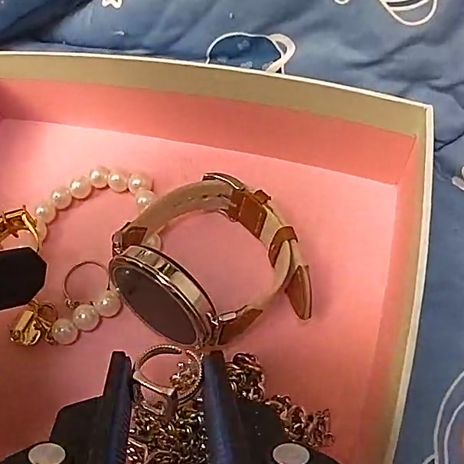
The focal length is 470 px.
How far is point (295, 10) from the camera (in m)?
0.180
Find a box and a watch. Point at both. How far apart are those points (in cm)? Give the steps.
Box: pixel (5, 127), depth ≈ 22.9 cm
Watch: pixel (171, 303), depth ≈ 14.0 cm
Gap in the image plane ≈ 11.5 cm
Depth gap = 22.9 - 14.0 = 8.9 cm
Distance = √(gap in the image plane² + depth gap²) = √(11.5² + 8.9²) = 14.5 cm
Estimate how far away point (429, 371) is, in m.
0.139
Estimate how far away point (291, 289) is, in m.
0.155
